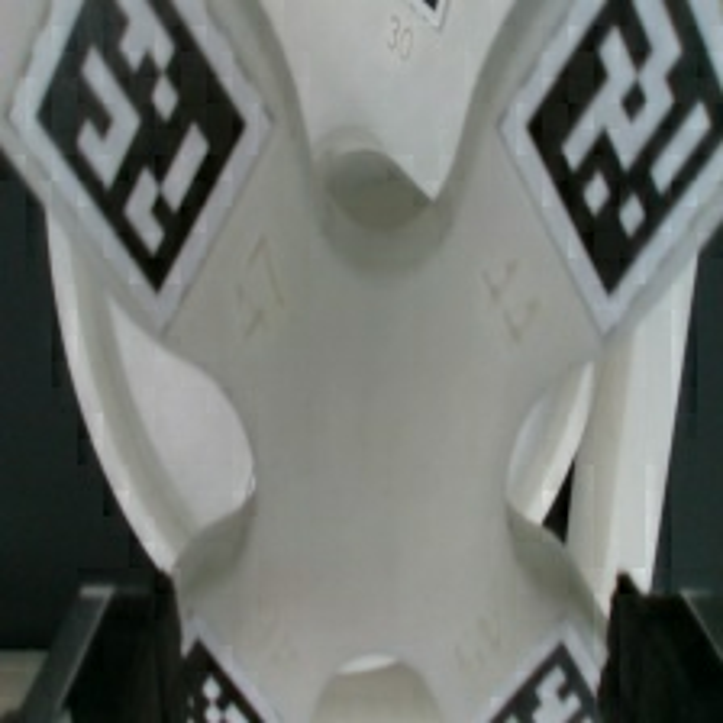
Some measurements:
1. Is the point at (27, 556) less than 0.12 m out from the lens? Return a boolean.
false
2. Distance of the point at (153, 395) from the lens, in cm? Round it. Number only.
20
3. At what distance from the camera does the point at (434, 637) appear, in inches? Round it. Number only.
4
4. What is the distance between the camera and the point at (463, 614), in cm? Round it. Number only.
9
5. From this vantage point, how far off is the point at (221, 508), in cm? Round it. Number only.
21
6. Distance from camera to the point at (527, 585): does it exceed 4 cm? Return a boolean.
true
